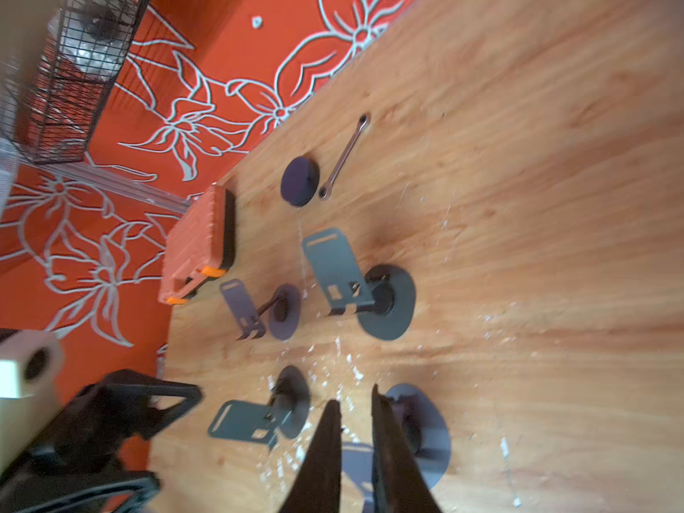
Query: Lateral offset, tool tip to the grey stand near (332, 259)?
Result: Maybe 1.0 inches left.
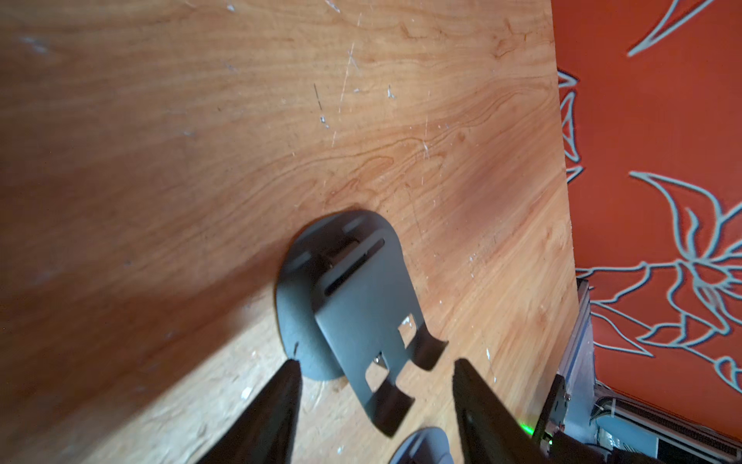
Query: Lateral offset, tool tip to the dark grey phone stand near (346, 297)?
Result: Maybe 0.5 inches left.
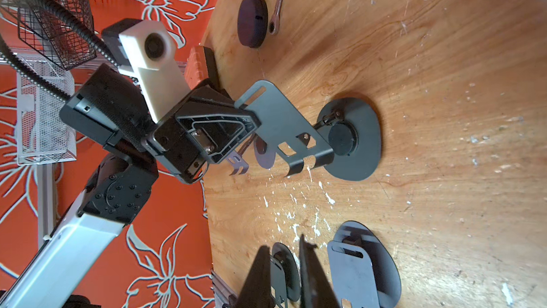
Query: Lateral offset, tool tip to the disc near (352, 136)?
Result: Maybe 2.8 inches right.
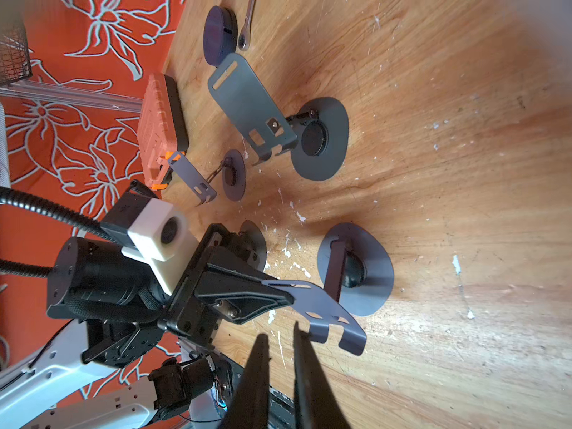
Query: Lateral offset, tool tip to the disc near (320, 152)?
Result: Maybe 1.6 inches right.
